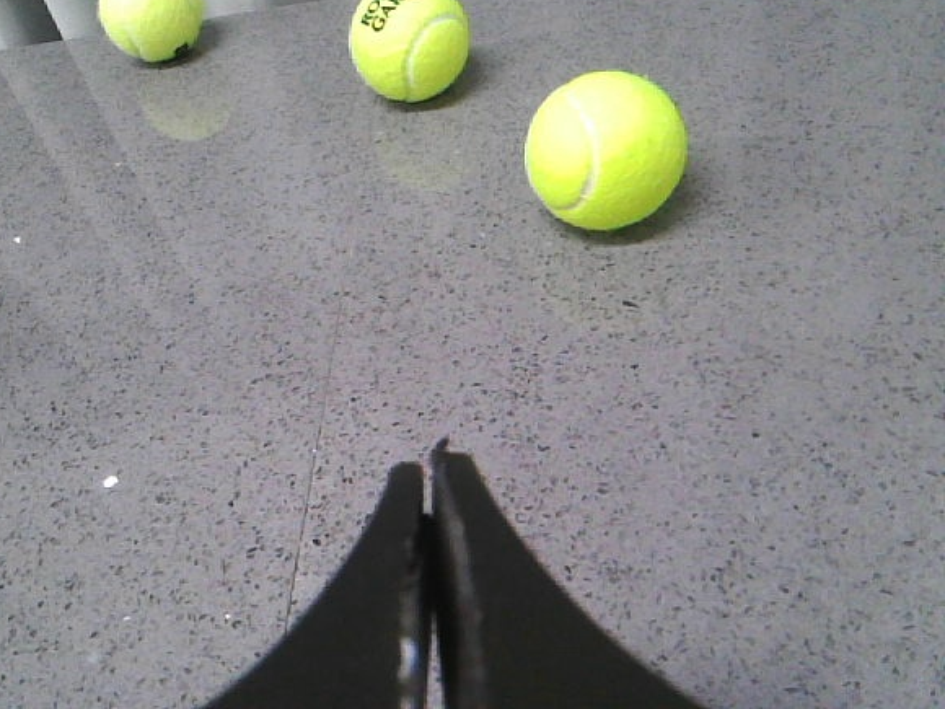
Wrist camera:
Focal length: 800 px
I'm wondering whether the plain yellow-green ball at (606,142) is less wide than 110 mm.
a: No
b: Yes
b
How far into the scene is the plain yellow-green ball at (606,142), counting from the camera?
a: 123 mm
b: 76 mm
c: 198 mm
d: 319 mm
d
